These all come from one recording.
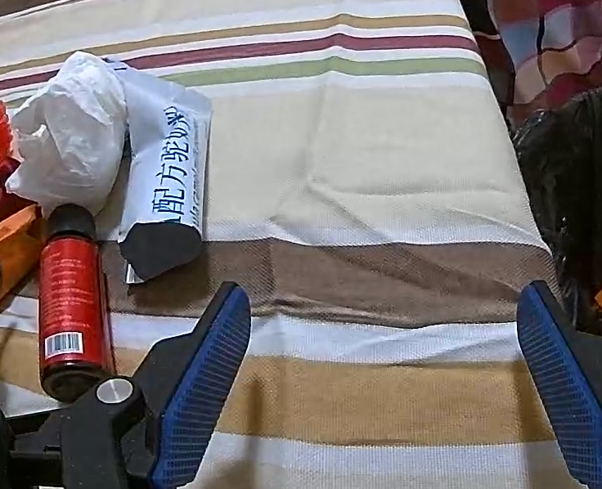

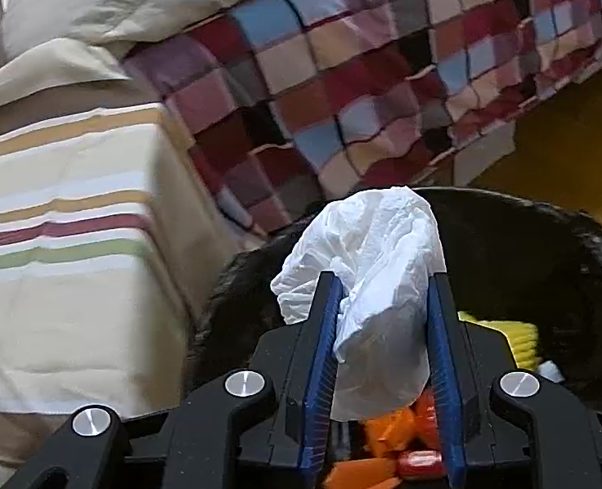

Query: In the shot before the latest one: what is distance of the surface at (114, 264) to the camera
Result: ~7.0 in.
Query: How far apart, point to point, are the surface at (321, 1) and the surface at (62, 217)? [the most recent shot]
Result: ~16.1 in.
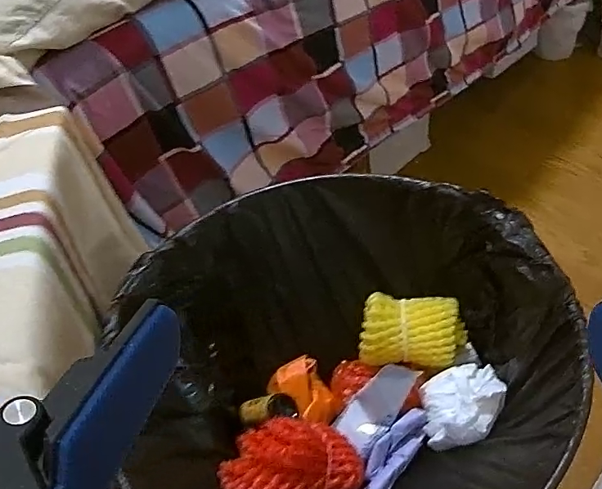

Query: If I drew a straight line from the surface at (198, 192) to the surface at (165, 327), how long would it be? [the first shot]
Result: ~1.8 in.
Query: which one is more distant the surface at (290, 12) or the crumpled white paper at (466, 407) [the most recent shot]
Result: The surface at (290, 12).
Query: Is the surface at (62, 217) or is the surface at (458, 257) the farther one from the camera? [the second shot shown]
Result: The surface at (458, 257).
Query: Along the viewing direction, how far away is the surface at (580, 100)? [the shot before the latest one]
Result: ~49.2 in.
